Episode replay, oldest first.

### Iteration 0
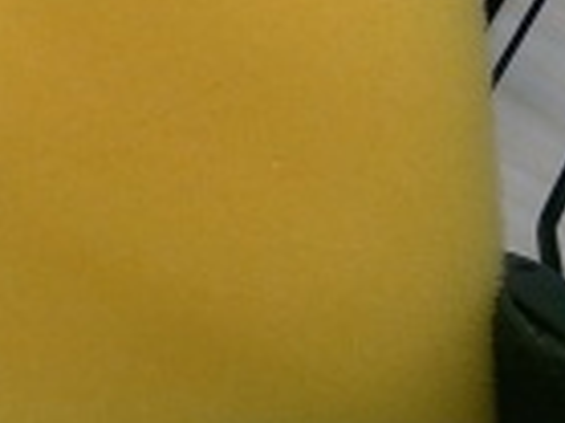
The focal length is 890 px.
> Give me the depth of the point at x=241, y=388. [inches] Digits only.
3.3

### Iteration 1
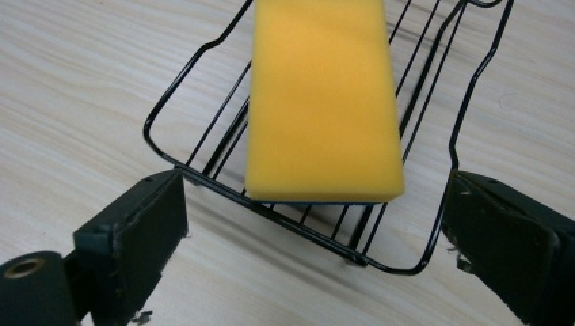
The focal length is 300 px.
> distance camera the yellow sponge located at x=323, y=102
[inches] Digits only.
5.5
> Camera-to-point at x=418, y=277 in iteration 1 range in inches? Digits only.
7.0
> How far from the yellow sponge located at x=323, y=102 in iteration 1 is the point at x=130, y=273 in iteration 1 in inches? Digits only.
4.1
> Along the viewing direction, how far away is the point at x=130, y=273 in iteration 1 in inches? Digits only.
2.5
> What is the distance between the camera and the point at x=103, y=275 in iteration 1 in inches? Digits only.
2.4
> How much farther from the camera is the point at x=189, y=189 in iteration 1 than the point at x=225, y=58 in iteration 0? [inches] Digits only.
4.4
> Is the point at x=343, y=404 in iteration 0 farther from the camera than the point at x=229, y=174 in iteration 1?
No
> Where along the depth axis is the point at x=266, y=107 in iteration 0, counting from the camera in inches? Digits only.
3.3
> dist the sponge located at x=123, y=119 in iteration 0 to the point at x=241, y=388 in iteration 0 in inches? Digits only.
1.1
